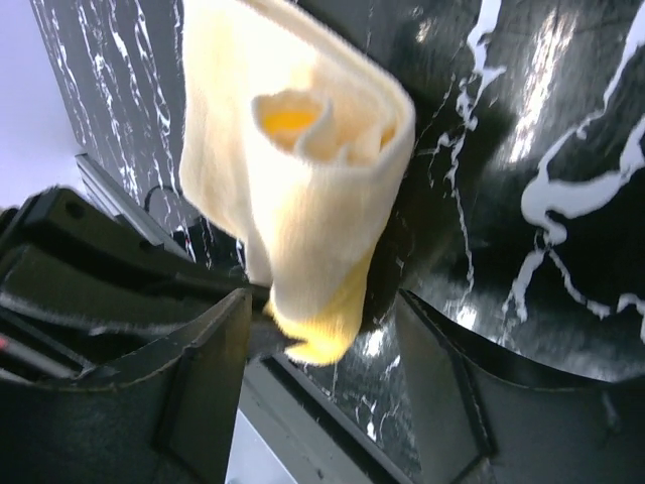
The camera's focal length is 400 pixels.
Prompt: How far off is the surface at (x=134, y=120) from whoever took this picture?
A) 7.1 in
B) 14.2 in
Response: B

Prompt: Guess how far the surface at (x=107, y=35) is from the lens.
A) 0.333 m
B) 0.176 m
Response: A

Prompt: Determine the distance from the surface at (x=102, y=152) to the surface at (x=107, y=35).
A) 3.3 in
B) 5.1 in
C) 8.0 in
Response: C

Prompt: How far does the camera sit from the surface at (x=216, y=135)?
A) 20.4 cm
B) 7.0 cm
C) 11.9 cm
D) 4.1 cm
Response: A

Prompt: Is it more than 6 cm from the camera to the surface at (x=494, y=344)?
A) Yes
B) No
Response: A

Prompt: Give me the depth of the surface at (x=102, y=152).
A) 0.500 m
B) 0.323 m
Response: A

